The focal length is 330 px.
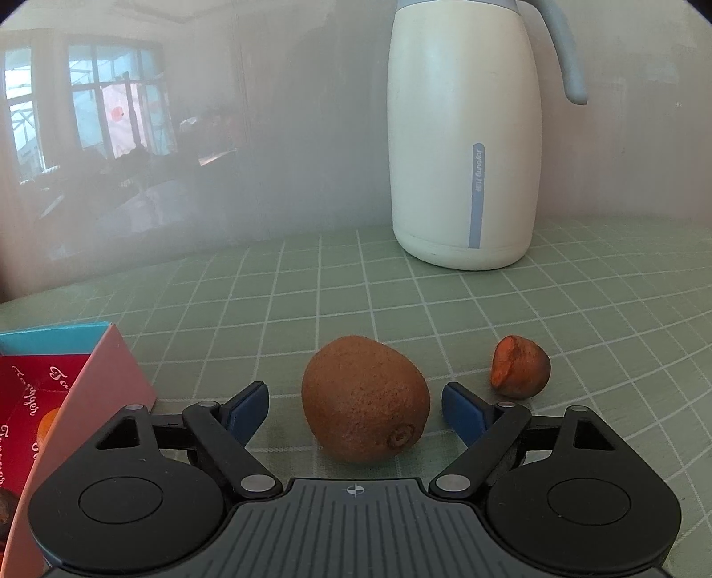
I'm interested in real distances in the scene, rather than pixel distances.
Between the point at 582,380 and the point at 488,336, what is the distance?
6.4 centimetres

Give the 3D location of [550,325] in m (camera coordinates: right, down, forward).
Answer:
(0.126, 0.012, 0.189)

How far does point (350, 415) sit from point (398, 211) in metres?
0.19

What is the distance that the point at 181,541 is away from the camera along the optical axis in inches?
1.57

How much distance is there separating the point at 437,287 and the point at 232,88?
0.27 meters

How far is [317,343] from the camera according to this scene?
0.655 feet

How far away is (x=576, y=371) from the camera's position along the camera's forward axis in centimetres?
15.6

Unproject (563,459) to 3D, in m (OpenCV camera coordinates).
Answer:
(0.049, 0.036, 0.062)

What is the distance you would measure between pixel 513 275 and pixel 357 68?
9.35 inches

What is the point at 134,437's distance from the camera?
3.08 inches

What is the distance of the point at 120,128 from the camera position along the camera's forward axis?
262 mm

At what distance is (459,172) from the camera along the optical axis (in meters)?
0.20

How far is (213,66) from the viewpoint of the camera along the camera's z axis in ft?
0.80

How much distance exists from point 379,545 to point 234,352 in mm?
174

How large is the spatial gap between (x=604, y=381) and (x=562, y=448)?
4.63 inches

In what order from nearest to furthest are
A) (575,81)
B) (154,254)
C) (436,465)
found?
(436,465), (575,81), (154,254)

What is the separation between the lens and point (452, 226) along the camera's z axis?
0.23 meters

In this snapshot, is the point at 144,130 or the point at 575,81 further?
the point at 144,130

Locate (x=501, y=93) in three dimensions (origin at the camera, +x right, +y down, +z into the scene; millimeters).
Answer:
(96, -142, 172)

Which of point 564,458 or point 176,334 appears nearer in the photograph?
point 564,458

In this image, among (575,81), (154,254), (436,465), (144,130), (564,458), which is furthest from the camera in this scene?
(154,254)

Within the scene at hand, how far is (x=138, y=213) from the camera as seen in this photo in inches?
12.61
